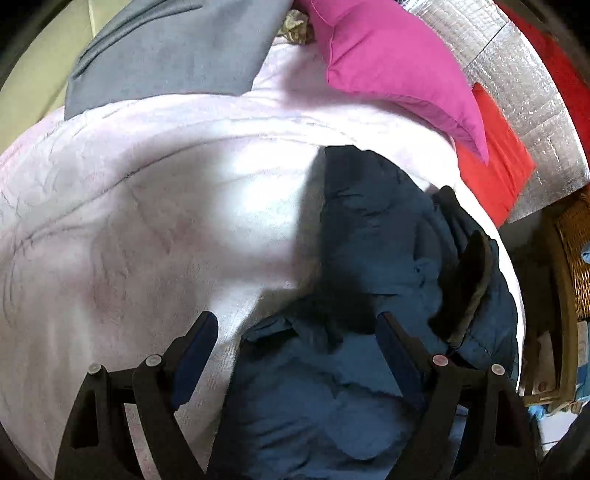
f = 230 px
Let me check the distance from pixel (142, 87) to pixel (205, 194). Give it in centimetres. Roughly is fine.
roughly 17 cm
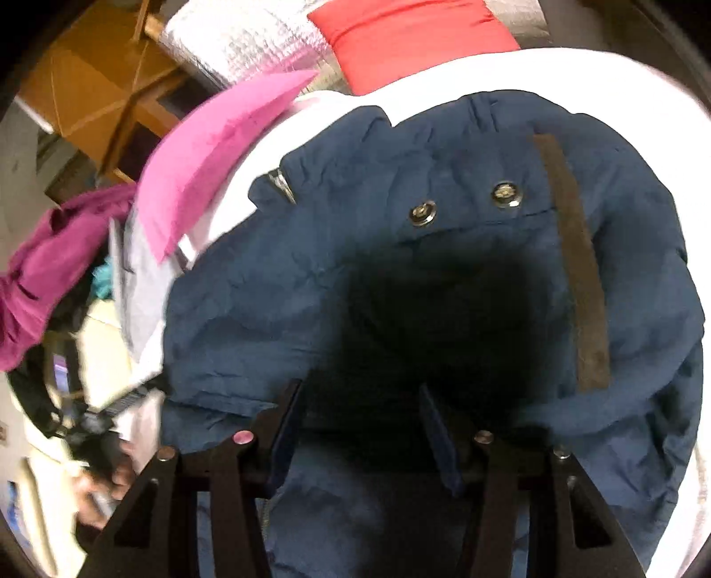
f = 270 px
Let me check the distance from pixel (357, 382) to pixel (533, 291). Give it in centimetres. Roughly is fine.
roughly 9 cm
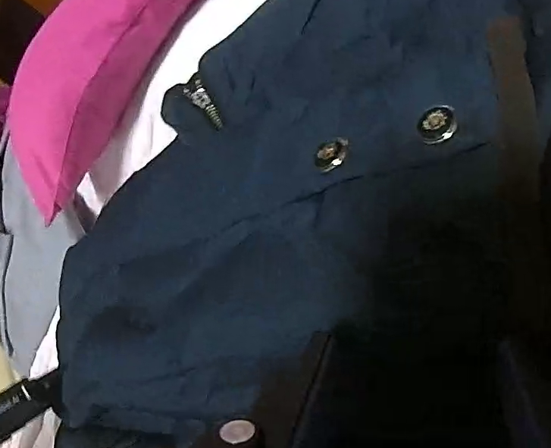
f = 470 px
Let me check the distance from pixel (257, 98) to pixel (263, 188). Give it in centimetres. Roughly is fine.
roughly 13 cm
